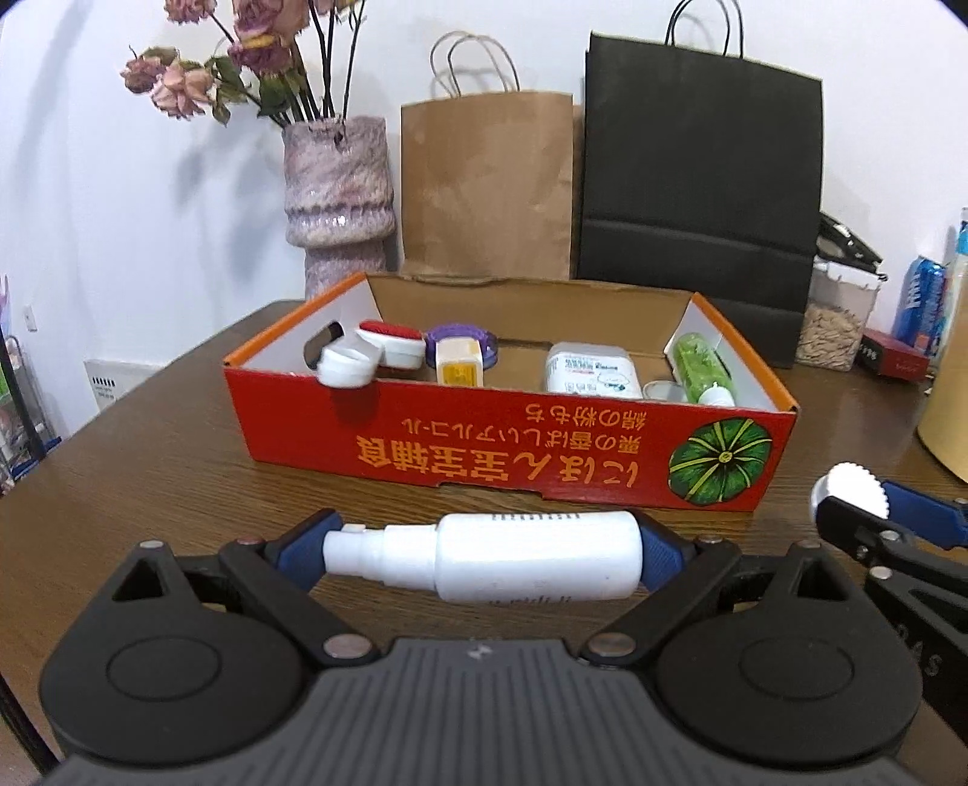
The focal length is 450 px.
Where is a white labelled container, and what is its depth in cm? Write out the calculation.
Location: (590, 369)
Edges: (545, 366), (636, 373)
Apparent size = sqrt((636 - 545)^2 + (373 - 366)^2) = 91 px
True size: about 6.2 cm
Depth = focal length * true size / apparent size = 450 * 6.2 / 91 = 30.7 cm
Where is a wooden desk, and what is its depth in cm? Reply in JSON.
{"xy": [151, 459], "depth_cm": 26.6}
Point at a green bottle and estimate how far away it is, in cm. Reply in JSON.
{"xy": [702, 366], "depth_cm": 27.5}
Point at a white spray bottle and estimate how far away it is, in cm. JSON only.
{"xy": [502, 559], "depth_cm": 11.4}
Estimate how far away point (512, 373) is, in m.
0.382
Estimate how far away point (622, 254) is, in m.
0.406
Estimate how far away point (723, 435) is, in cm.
20.3
